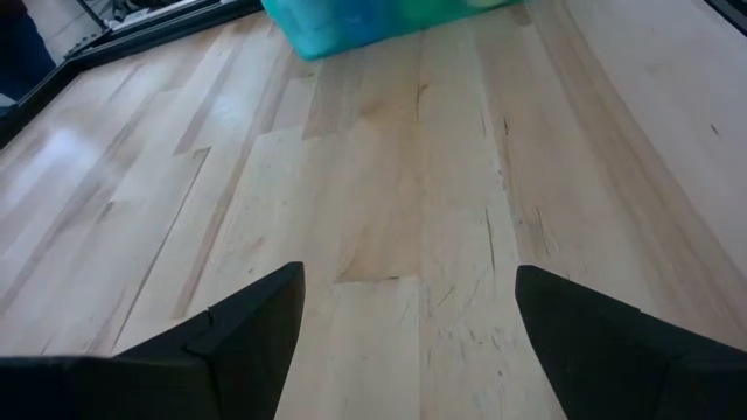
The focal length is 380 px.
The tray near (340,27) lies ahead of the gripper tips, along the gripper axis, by 26.8cm.
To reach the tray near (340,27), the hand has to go left.
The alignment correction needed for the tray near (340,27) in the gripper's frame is 4.3cm left and 9.6cm up.
